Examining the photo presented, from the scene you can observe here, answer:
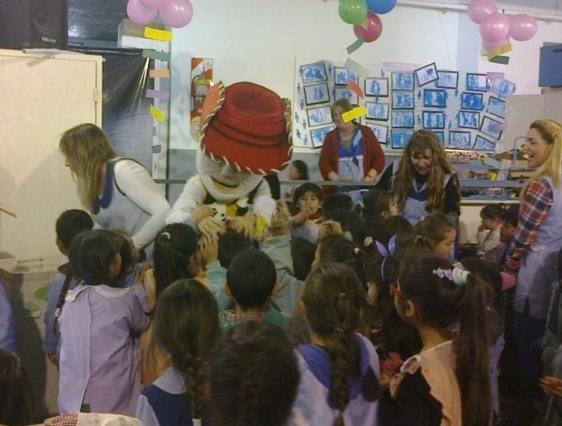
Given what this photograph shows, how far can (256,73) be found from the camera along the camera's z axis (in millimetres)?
6609

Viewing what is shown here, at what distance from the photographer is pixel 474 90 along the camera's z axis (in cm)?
725

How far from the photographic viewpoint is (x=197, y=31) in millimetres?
6406

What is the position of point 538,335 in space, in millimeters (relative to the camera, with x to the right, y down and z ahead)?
(1154, 549, 3086)

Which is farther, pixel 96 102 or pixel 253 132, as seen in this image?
pixel 96 102

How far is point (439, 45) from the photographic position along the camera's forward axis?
7.15m

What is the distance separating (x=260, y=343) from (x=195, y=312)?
61 cm

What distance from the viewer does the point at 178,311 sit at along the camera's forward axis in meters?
1.81

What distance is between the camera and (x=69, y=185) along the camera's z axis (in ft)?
10.9

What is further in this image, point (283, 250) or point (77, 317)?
point (283, 250)

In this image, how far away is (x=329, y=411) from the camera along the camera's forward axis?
66.4 inches

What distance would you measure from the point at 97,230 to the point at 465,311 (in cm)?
126

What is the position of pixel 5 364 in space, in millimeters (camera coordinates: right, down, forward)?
(-629, 346, 1570)

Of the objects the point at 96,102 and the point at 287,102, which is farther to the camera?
the point at 287,102

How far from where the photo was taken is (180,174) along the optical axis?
6457 millimetres

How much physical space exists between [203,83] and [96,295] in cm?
431

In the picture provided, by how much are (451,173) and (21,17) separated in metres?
2.27

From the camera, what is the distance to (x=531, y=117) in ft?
18.4

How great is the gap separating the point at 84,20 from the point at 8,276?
3.56 metres

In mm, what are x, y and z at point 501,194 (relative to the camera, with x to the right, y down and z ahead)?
(1679, -139, 5250)

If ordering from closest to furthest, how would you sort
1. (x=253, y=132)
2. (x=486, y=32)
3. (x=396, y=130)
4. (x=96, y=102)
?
(x=253, y=132), (x=96, y=102), (x=486, y=32), (x=396, y=130)

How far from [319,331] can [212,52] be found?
5.05 metres

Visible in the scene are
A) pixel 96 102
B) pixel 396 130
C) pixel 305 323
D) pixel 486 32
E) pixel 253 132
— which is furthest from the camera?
pixel 396 130
